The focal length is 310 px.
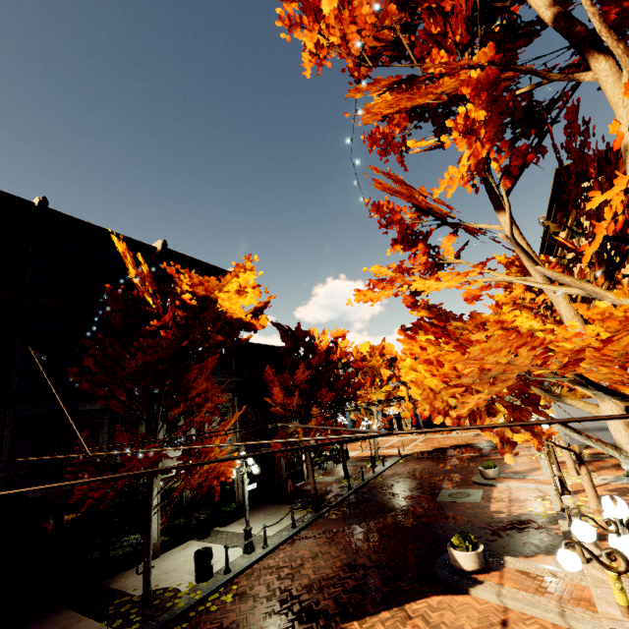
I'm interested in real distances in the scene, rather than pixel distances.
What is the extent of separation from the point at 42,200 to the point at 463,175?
15.2 m

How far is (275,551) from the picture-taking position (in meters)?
12.5

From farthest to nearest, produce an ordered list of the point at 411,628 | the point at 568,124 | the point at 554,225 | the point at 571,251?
the point at 554,225
the point at 411,628
the point at 571,251
the point at 568,124

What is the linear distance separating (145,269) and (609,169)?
10981 mm

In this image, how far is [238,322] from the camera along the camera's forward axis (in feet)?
36.4

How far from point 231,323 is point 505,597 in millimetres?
10769

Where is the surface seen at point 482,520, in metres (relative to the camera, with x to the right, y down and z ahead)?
(6.86, 8.43, 12.88)

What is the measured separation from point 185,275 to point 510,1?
9.48m

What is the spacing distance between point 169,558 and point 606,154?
24.8m

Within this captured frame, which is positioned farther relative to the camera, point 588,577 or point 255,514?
point 255,514

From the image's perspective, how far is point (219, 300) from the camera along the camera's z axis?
1034 cm

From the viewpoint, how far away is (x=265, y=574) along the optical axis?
10.9 meters

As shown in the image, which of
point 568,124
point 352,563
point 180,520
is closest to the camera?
point 568,124

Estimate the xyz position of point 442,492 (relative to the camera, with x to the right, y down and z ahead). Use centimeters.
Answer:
(686, 954, 1681)

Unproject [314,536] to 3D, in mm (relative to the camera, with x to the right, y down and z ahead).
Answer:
(21, 9524, 13516)

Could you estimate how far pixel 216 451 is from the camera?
35.0 ft

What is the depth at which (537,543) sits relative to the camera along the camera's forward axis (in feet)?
34.5

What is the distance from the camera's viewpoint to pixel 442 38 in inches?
192

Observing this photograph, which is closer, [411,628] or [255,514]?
[411,628]

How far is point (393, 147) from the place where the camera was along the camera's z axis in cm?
821

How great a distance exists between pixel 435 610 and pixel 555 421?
9289 mm

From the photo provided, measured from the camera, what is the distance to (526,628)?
23.1 ft

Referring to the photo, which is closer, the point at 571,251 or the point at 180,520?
the point at 571,251
